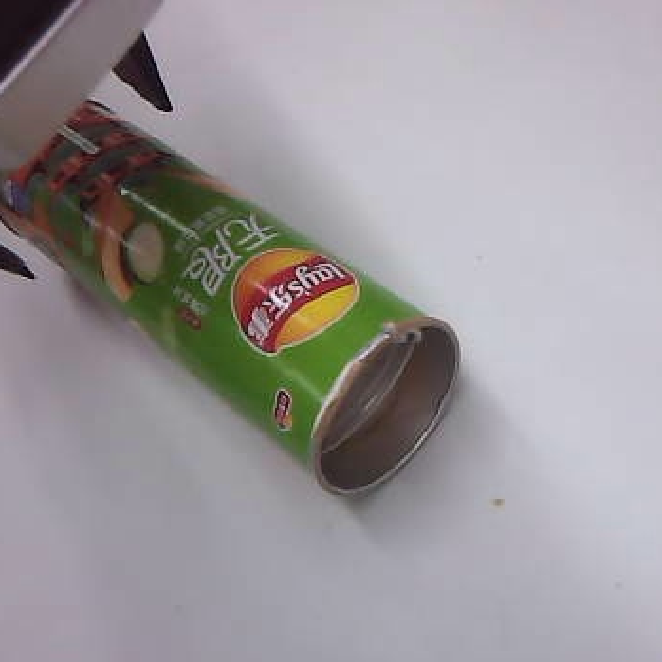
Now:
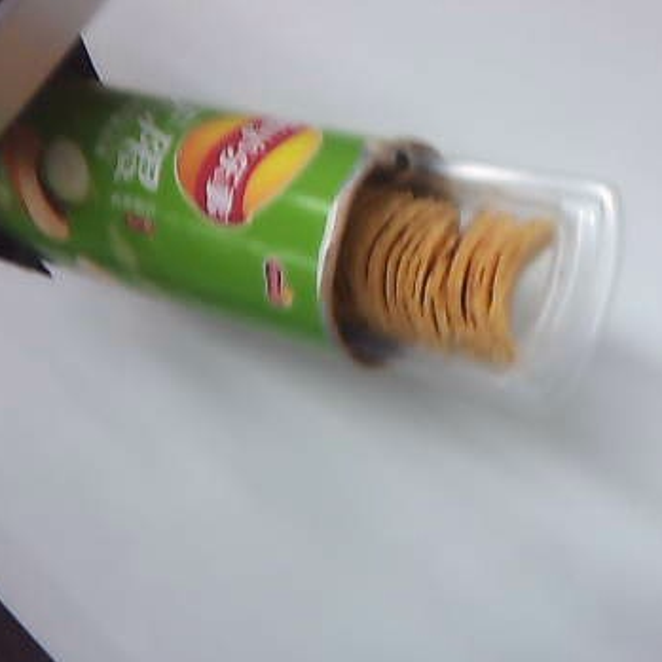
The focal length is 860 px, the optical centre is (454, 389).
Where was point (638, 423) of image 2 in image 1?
[560, 594]
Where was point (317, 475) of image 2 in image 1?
[207, 531]
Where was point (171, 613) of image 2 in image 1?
[0, 628]
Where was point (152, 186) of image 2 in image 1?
moved
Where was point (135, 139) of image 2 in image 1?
moved
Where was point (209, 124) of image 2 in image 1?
moved
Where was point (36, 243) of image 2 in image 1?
moved
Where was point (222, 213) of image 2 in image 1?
moved
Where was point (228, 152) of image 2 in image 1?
moved
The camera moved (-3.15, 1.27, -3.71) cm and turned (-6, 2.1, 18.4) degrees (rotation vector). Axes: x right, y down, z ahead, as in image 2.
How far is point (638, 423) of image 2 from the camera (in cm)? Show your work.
Same point in image 1: (560, 594)
Lens distortion: small
Without the rotation = (560, 594) rotated by (6, -2.1, -18.4) degrees = (571, 464)
Shift in x = 571 - 638 = -67 px
Pixels from centre = 571 - 454 = 117 px
Depth = (focal length * move right - pixels from centre * move ahead) / shift = (860 * (-3.15) - 117 * (-3.71)) / (-67) = (-2709 - (-434.07)) / (-67) = -2274.93 / (-67) = 34.0 cm
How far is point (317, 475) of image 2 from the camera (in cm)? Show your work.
Same point in image 1: (207, 531)
Lens distortion: small
Without the rotation = (207, 531) rotated by (6, -2.1, -18.4) degrees = (220, 517)
Shift in x = 220 - 317 = -97 px
Pixels from centre = 220 - 454 = -234 px
Depth = (focal length * move right - pixels from centre * move ahead) / shift = (860 * (-3.15) - (-234) * (-3.71)) / (-97) = (-2709 - 868.14) / (-97) = -3577.14 / (-97) = 36.9 cm
